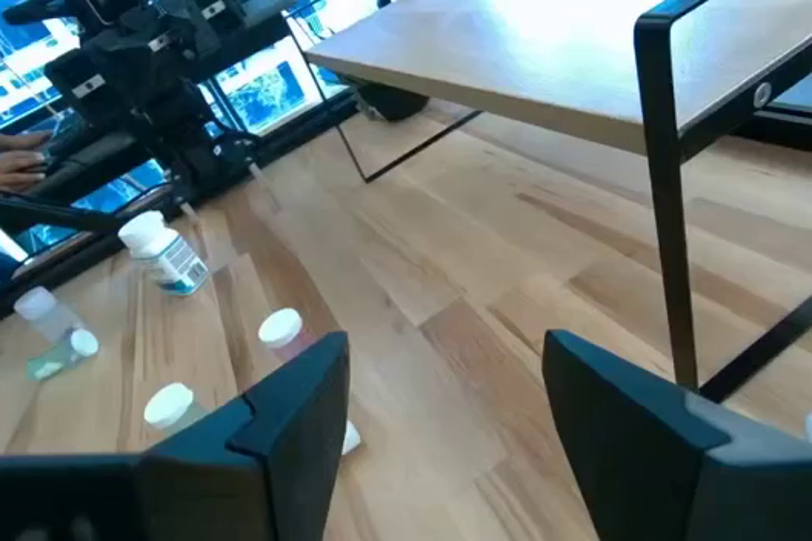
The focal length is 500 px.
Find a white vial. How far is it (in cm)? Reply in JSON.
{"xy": [162, 251], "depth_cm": 46.9}
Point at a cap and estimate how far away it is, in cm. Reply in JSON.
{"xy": [282, 325], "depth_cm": 29.9}
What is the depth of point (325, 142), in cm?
70.4
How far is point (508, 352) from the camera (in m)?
0.300
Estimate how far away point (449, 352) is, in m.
0.317
